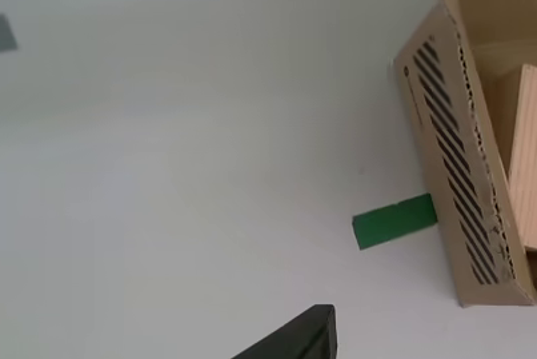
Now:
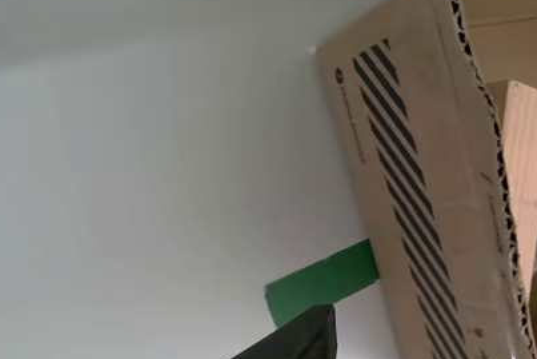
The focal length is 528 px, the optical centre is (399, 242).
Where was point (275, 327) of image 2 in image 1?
[359, 255]
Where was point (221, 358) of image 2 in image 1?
[320, 265]
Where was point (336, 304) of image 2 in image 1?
[404, 240]
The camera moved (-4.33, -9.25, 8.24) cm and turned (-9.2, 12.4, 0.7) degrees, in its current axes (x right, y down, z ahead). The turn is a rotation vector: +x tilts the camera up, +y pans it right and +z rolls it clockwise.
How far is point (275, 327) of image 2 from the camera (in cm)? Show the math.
Match in image 1: (359, 255)
Lens distortion: small
Corrected for the turn = (359, 255) rotated by (9.2, -12.4, -0.7) degrees = (239, 169)
Shift in y = 169 − 327 = -158 px
Pixels from centre = 169 − 242 = -73 px
Depth = (focal length × move down − pixels from centre × move ahead) / shift = (528 × (-9.25) − (-73) × 8.24) / (-158) = (-4884 − (-601.52)) / (-158) = -4282.48 / (-158) = 27.1 cm
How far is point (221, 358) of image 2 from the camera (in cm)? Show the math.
Match in image 1: (320, 265)
Lens distortion: small
Corrected for the turn = (320, 265) rotated by (9.2, -12.4, -0.7) degrees = (196, 180)
Shift in y = 180 − 358 = -178 px
Pixels from centre = 180 − 242 = -62 px
Depth = (focal length × move down − pixels from centre × move ahead) / shift = (528 × (-9.25) − (-62) × 8.24) / (-178) = (-4884 − (-510.88)) / (-178) = -4373.12 / (-178) = 24.6 cm
